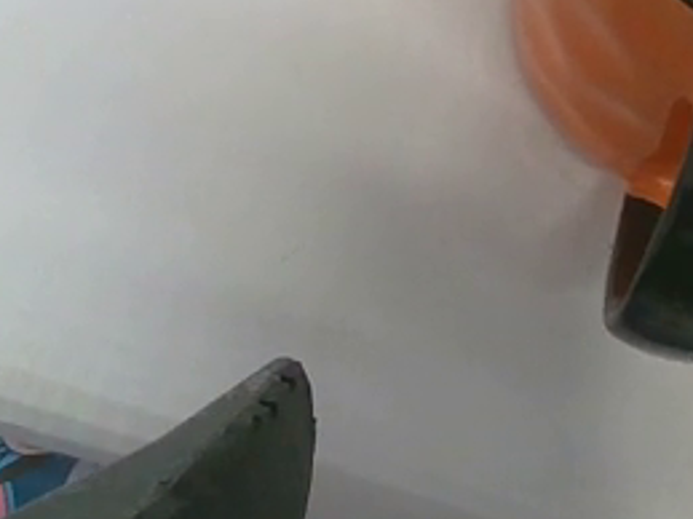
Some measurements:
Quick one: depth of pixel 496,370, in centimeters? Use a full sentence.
Looking through the camera, pixel 496,370 is about 19.3 cm away.

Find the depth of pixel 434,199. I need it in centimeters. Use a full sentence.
Pixel 434,199 has a depth from the camera of 20.0 cm.

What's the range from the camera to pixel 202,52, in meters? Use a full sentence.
In camera coordinates, pixel 202,52 has a depth of 0.210 m.

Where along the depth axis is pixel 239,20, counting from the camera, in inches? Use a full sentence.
The z-distance from the camera to pixel 239,20 is 8.3 in.

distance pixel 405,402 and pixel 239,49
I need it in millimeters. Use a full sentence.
Measured in 3D, the distance from pixel 405,402 to pixel 239,49 is 76 mm.

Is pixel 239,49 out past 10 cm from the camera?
yes

